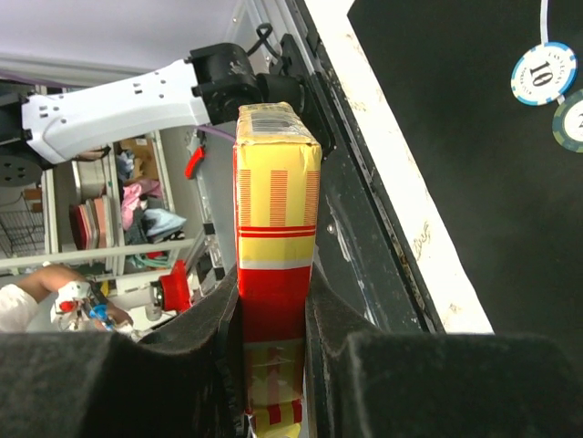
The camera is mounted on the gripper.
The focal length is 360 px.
farther target (the card box located at (273, 210), the spot at pixel (419, 318)): the spot at pixel (419, 318)
camera range to the spot at pixel (479, 278): 29.6 cm
the spot at pixel (527, 205) observed depth: 25.9 cm
deeper object, the spot at pixel (340, 15) vs the spot at pixel (520, 67): the spot at pixel (340, 15)
